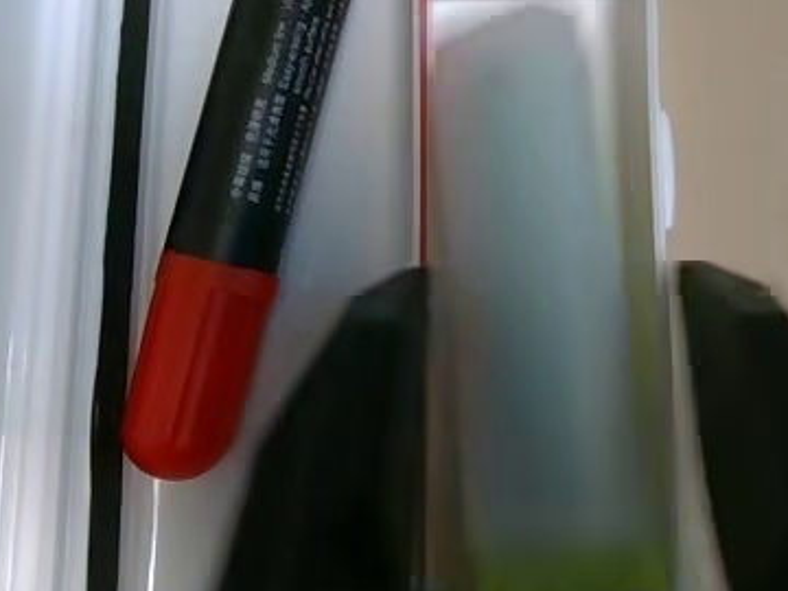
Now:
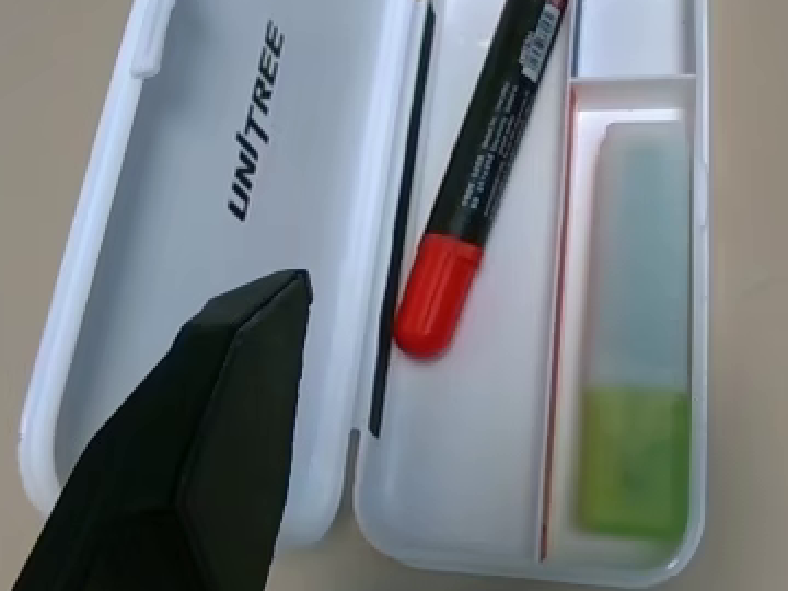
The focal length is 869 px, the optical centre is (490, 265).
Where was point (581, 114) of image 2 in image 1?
[439, 11]
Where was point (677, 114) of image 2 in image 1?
[604, 10]
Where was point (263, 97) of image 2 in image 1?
out of view
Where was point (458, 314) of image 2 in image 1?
[240, 393]
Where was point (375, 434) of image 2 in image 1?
out of view
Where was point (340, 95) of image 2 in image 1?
out of view
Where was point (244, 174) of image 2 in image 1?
out of view
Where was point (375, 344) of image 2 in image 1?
[86, 470]
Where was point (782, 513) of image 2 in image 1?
out of view
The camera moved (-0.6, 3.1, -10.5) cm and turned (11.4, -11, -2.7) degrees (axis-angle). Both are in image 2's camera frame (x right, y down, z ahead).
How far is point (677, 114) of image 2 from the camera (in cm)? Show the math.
Same point in image 1: (604, 10)
Lens distortion: small
Without the rotation = (604, 10) rotated by (-11.4, 11, 2.7) degrees = (781, 192)
Parallax in x = 781 - 677 = 104 px
Pixels from centre = 781 - 490 = 291 px
Depth = (focal length * move right - pixels from centre * move ahead) / parallax = (869 * (-0.6) - 291 * (-10.5)) / 104 = (-521.4 - (-3055.5)) / 104 = 2534.1 / 104 = 24.4 cm
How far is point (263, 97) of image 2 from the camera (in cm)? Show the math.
Same point in image 1: out of view, so can't triangulate
Depth by eye ~ 21.4 cm
